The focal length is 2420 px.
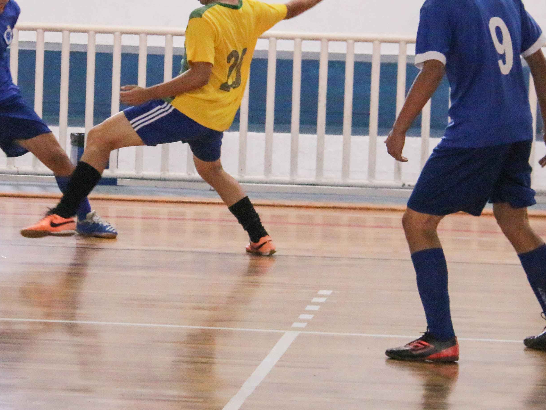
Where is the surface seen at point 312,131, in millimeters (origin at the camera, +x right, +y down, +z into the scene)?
(347, -652, 21431)

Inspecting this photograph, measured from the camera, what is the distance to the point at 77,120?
21.6 metres

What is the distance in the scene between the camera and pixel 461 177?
8.43 meters

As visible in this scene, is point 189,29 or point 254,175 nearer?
point 189,29

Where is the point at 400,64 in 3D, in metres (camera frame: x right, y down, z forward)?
(0.93, -1.02, 17.69)

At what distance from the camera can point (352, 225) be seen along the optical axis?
1565 centimetres

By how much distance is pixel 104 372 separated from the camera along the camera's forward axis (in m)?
7.97

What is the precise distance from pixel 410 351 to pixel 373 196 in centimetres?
1007

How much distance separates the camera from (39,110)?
1790 centimetres

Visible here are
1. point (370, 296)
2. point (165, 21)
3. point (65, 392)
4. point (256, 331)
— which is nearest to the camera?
point (65, 392)

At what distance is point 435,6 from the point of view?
27.6 ft

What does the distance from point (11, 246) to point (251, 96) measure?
858 cm

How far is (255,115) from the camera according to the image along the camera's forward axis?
2164 centimetres

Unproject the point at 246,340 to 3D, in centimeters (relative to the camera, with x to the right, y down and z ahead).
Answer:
(-10, 50, 902)

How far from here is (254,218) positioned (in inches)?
505

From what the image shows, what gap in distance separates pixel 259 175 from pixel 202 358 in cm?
1062

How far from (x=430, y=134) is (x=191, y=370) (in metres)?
13.5

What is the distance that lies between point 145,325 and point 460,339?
1.22m

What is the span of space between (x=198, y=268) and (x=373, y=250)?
6.02ft

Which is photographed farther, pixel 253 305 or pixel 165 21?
pixel 165 21

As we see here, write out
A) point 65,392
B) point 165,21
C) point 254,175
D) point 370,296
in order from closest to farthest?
point 65,392
point 370,296
point 254,175
point 165,21

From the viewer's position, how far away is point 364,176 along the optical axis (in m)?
21.8

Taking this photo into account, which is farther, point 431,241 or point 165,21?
point 165,21
